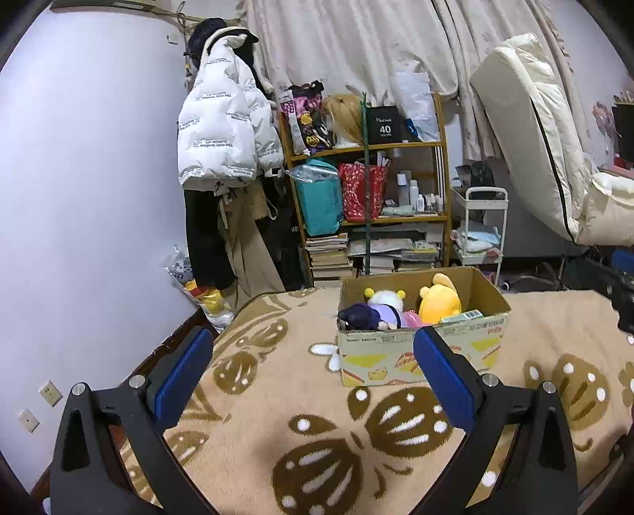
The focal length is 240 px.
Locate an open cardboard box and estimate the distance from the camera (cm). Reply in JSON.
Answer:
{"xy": [388, 356], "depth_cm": 28.3}

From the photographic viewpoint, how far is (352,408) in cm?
28.4

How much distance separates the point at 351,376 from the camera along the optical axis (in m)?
0.309

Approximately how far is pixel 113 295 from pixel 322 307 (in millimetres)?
917

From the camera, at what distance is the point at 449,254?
39.79 inches

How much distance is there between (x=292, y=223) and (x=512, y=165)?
3.627 ft

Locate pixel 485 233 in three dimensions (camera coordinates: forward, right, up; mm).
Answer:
(861, 739, 109)

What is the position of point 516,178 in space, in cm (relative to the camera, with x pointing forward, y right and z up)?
(74.1, 87.8, 34.8)

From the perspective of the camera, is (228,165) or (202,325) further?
(202,325)

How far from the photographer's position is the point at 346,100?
892 mm

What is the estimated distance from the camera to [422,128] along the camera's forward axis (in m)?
0.837

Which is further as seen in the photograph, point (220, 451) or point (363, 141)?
point (363, 141)

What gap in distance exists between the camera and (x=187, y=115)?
673 mm

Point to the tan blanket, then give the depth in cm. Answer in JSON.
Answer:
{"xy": [277, 416], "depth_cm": 28.9}

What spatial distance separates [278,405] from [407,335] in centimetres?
20.7

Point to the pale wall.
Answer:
(91,198)

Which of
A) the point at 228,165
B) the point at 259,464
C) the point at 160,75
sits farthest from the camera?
the point at 160,75

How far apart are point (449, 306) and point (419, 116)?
2.773 ft

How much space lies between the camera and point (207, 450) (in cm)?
23.7

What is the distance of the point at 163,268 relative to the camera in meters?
1.024
